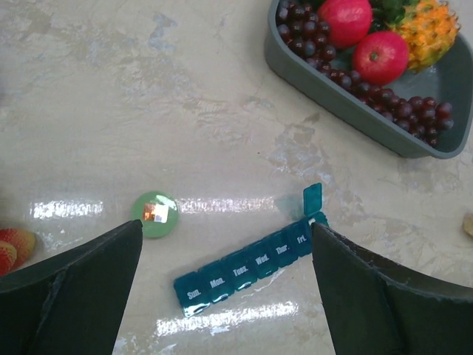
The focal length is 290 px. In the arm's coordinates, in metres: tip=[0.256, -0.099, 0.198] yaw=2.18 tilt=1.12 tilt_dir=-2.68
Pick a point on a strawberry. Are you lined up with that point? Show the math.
Strawberry: at (11, 248)
Going straight down, the gripper lands at: (181, 242)
Gap right in the image ≈ -0.140 m
Gap up in the image ≈ -0.010 m
Image right, in the arm's axes = (cos(yaw), sin(yaw)) = (cos(2.18), sin(2.18)) = (-0.572, 0.820)
Image up, in the arm's axes = (-sin(yaw), cos(yaw)) = (-0.820, -0.572)
Move = gap right * image right + gap up * image up = -0.140 * (-0.572, 0.820) + (-0.010) * (-0.820, -0.572) = (0.088, -0.109) m
Target = tip + move = (0.256, -0.099) + (0.088, -0.109) = (0.344, -0.208) m
Distance to move = sqrt(0.088^2 + (-0.109)^2) = 0.140 m
Lined up (within 0.02 m)? 0.140 >= 0.02, so no
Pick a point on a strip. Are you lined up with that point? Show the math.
Strip: at (247, 266)
Going straight down, the gripper lands at: (181, 242)
Gap right in the image ≈ 0.071 m
Gap up in the image ≈ -0.025 m
Image right, in the arm's axes = (cos(yaw), sin(yaw)) = (cos(2.18), sin(2.18)) = (-0.572, 0.820)
Image up, in the arm's axes = (-sin(yaw), cos(yaw)) = (-0.820, -0.572)
Move = gap right * image right + gap up * image up = 0.071 * (-0.572, 0.820) + (-0.025) * (-0.820, -0.572) = (-0.020, 0.073) m
Target = tip + move = (0.256, -0.099) + (-0.020, 0.073) = (0.236, -0.026) m
Distance to move = sqrt((-0.020)^2 + 0.073^2) = 0.076 m
Lined up (within 0.02 m)? 0.076 >= 0.02, so no
